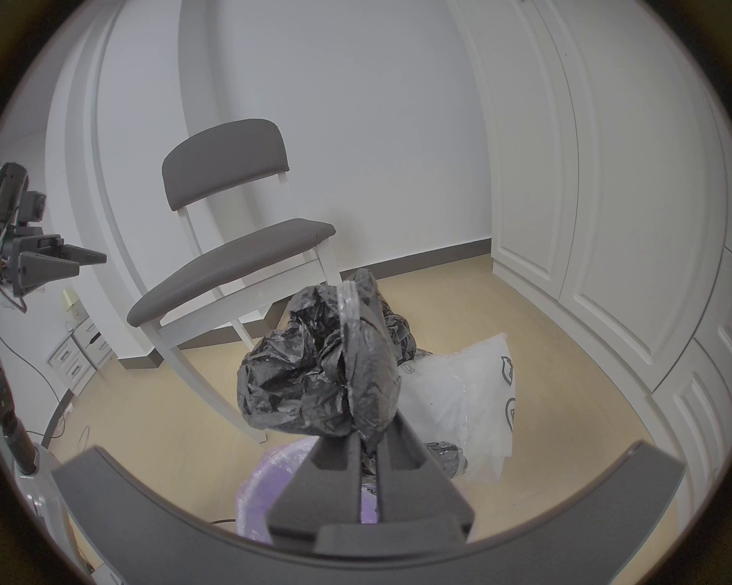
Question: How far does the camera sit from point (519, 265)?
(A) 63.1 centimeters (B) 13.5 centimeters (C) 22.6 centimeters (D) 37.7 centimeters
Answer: (A)

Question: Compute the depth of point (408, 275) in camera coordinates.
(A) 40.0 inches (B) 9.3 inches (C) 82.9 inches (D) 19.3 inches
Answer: (A)

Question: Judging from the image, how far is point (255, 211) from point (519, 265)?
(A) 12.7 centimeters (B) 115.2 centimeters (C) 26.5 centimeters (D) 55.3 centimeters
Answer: (B)

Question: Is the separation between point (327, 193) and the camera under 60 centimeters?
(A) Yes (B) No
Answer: (B)

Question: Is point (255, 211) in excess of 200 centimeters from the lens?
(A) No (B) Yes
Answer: (A)

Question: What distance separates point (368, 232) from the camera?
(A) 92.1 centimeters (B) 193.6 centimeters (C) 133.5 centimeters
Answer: (A)

